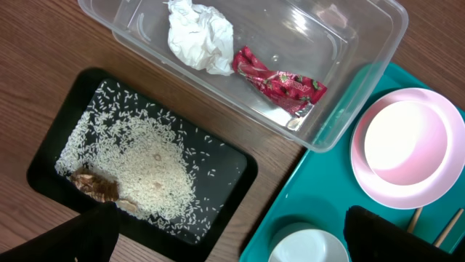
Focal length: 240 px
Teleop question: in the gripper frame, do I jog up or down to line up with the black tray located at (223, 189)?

Down.

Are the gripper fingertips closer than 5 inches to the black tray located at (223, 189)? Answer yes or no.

No.

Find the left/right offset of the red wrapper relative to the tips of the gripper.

3.1 inches to the right.

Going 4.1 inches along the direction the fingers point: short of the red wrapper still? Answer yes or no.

Yes.

